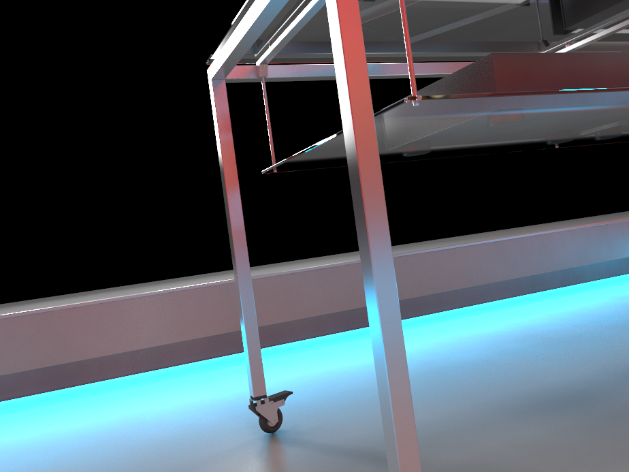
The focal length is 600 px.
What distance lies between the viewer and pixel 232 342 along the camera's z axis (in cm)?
198

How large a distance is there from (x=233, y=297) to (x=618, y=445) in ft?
3.80

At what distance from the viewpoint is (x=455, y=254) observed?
2091 millimetres

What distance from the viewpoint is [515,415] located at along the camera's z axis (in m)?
1.03

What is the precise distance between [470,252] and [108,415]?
1298 mm

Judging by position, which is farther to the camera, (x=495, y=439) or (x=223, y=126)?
(x=223, y=126)

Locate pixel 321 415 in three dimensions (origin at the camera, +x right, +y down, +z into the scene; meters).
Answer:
(0.01, 0.35, 1.18)

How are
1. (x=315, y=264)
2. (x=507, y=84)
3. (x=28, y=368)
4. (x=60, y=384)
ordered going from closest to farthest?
(x=507, y=84) < (x=28, y=368) < (x=60, y=384) < (x=315, y=264)

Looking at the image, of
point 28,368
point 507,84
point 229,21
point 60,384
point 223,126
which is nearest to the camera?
point 507,84

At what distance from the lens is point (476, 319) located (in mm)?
2025

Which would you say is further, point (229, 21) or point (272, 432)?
point (229, 21)

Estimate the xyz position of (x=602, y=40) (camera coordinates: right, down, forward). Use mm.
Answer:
(624, -424, 1303)

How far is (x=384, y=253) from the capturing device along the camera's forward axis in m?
0.60

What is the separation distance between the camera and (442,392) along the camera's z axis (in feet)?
4.00

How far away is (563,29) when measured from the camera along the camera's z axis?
3.88 feet

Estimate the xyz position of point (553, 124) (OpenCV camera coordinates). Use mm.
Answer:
(385, -180, 972)

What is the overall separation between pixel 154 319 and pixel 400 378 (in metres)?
1.23

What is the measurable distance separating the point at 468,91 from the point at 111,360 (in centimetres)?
139

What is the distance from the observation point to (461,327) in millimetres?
1901

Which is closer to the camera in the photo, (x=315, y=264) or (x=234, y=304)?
(x=234, y=304)

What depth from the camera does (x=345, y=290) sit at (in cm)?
193

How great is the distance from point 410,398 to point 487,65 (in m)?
0.51

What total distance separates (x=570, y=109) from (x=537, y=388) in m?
0.57
